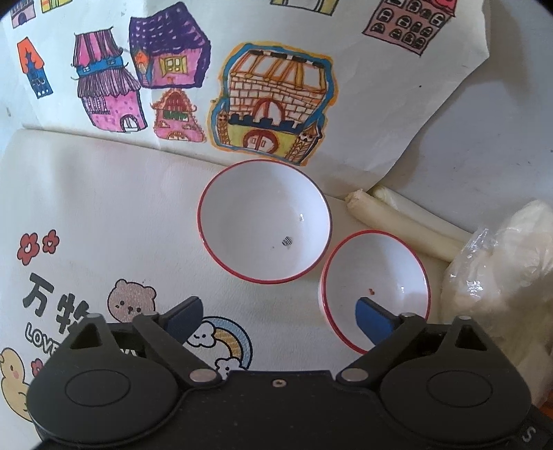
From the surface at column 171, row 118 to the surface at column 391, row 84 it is 6 inches.
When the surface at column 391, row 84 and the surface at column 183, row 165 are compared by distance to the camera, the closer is the surface at column 391, row 84.
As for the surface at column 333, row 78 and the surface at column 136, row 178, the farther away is the surface at column 136, row 178.
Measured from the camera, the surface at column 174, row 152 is 9 inches away.
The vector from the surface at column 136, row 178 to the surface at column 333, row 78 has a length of 7 inches.
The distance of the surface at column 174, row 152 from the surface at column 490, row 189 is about 11 inches.
